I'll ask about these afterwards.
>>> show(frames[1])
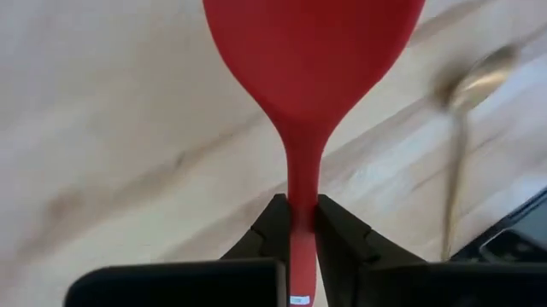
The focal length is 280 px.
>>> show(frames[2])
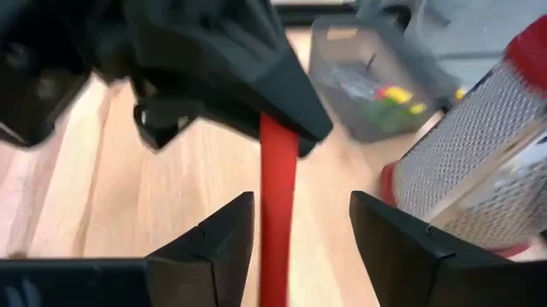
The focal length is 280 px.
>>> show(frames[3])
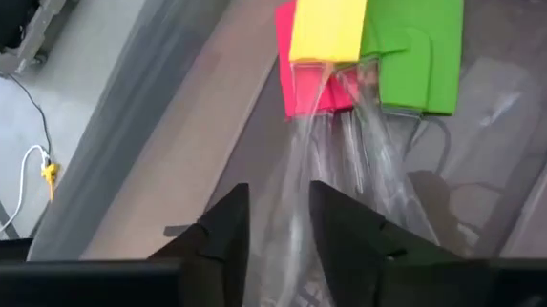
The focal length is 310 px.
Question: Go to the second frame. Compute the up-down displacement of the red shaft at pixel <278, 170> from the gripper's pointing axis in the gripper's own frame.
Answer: Up: 12 mm.

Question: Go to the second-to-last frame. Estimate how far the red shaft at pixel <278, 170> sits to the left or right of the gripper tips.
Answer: Left: 9 mm.

